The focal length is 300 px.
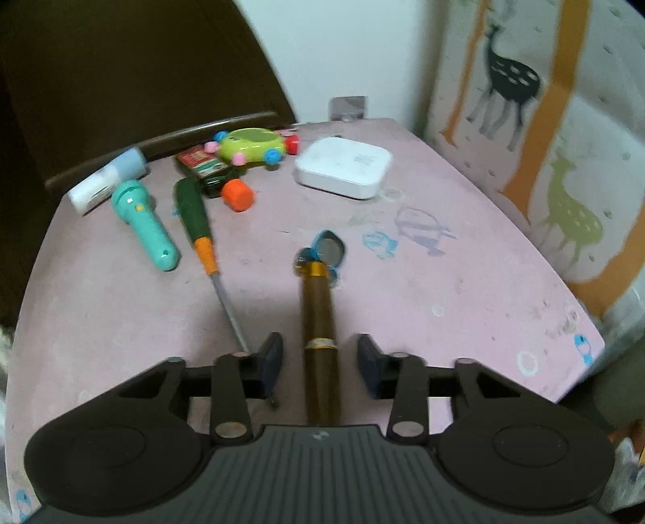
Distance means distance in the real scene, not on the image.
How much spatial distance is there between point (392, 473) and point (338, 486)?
0.011 m

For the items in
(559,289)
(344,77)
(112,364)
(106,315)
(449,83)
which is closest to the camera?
(112,364)

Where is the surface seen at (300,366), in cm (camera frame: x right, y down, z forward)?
(-1.0, 5.3, 15.9)

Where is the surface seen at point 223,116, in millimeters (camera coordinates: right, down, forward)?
(-109, -173, 297)

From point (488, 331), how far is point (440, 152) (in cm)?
25.3

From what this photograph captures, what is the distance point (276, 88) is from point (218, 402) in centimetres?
32.7

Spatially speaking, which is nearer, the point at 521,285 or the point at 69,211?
the point at 521,285

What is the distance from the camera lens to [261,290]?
192 mm

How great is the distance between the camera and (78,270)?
0.649ft

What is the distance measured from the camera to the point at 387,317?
18.1 centimetres

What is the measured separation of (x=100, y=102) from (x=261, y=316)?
292 mm

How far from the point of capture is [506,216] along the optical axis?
25.2cm

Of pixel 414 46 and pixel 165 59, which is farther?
pixel 414 46

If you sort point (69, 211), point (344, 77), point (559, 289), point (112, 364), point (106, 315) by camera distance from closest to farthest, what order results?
1. point (112, 364)
2. point (106, 315)
3. point (559, 289)
4. point (69, 211)
5. point (344, 77)

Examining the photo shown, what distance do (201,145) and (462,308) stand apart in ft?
0.958

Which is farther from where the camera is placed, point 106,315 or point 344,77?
point 344,77

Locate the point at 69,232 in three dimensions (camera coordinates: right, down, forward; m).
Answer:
(-0.258, -0.038, 0.229)

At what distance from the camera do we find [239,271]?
0.201 metres

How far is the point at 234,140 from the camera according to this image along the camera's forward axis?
26.9 cm

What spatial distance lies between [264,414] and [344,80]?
0.384 meters

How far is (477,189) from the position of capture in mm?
277

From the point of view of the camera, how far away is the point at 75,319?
0.169 meters

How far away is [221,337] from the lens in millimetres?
168
